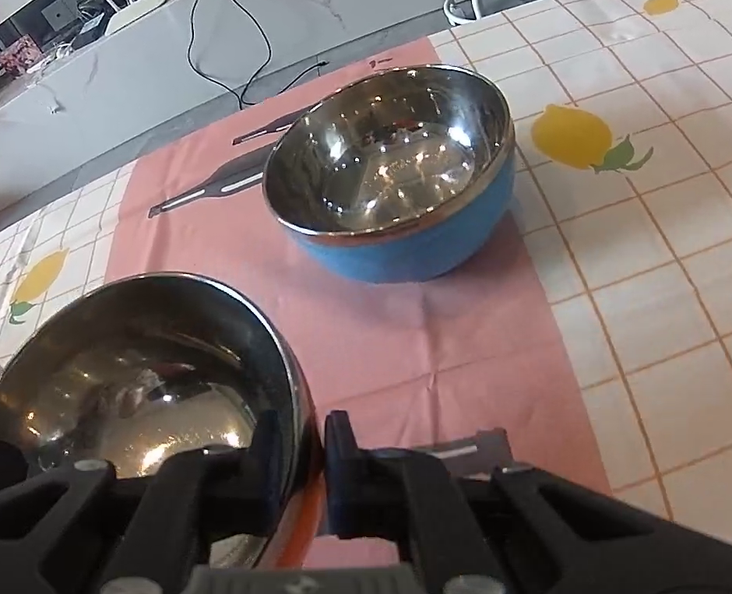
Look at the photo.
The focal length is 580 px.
How do the spot at pixel (468, 42) and the spot at pixel (146, 106) compare, which is closer to the camera?
Answer:
The spot at pixel (468, 42)
Looking at this photo, what's the depth of the spot at pixel (570, 236)?
Answer:
28.3 centimeters
What depth does the camera see the spot at pixel (32, 10) at?
Answer:
139.8 centimeters
Which is nearest the camera out of the spot at pixel (546, 191) and the spot at pixel (270, 121)?
Answer:
The spot at pixel (546, 191)
the depth at the spot at pixel (414, 468)?
Answer:
9.4 centimeters
Estimate how far the spot at pixel (146, 106) lies from the spot at pixel (570, 236) in the physical scene.
Answer:
143.9 centimeters
